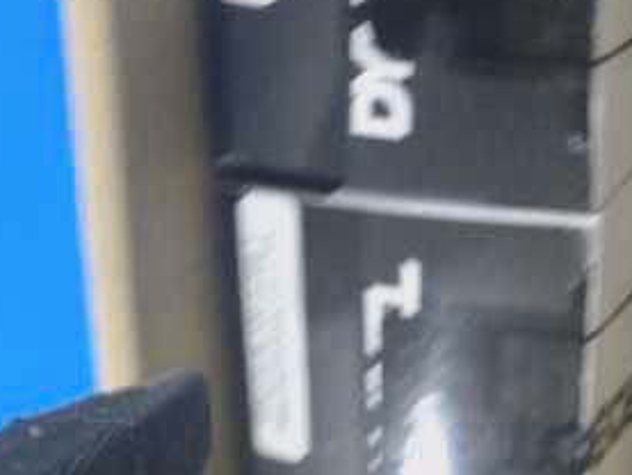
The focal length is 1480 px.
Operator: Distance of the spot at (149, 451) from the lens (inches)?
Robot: The spot at (149, 451) sits about 5 in away.
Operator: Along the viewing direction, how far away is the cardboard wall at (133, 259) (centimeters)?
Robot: 18 cm, roughly.
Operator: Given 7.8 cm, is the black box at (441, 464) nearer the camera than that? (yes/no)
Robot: no
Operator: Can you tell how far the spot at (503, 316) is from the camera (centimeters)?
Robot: Its depth is about 17 cm.
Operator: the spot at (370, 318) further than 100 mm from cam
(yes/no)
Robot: yes
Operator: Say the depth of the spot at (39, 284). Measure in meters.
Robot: That's 0.26 m.
